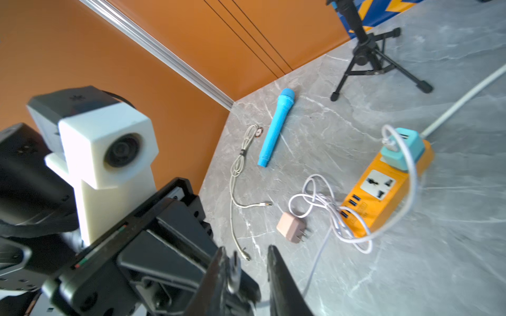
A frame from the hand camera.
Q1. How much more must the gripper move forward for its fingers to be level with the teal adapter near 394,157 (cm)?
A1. 13.6 cm

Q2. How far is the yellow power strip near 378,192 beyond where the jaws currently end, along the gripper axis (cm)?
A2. 14.7 cm

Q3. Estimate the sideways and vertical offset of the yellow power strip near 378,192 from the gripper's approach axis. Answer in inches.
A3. 7.5 in right; 2.9 in down

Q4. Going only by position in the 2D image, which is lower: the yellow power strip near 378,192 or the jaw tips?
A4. the jaw tips

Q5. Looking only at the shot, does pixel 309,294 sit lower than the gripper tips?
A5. yes

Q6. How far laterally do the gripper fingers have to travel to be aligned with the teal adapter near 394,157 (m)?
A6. 0.182 m right

